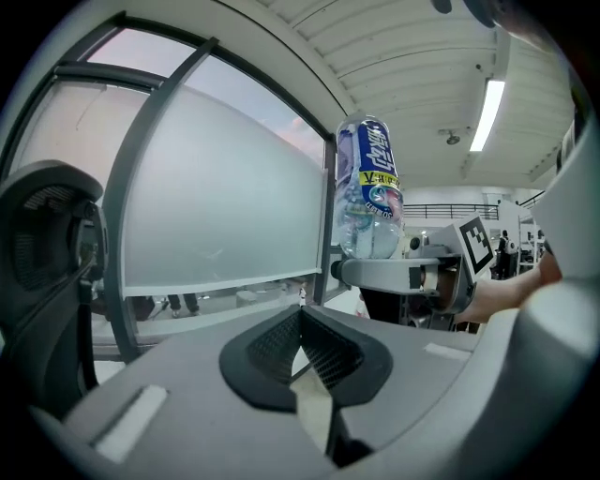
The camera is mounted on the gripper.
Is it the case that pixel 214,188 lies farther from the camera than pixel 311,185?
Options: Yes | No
No
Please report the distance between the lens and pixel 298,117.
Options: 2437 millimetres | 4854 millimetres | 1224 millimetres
1224 millimetres
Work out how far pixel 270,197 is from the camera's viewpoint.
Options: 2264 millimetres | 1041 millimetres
1041 millimetres
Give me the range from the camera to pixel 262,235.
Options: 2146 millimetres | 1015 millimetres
1015 millimetres
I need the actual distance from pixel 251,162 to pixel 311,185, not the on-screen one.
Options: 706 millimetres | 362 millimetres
706 millimetres
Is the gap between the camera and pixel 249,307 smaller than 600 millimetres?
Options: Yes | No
No
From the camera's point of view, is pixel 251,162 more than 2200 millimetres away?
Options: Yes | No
No
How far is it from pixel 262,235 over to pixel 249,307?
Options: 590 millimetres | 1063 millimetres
590 millimetres
